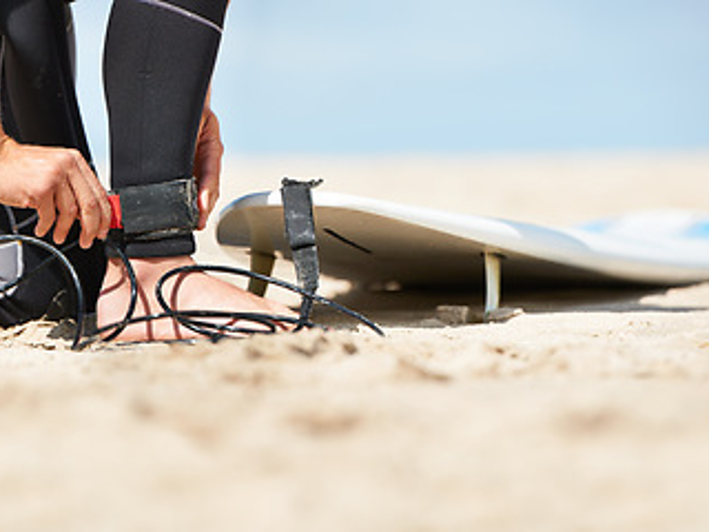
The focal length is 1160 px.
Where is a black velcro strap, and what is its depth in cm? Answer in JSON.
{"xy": [302, 231], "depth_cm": 125.3}
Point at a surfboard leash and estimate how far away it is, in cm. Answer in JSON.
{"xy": [185, 318], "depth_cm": 116.9}
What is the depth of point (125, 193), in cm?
118.9
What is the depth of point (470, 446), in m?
0.741
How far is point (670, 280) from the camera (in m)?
1.828
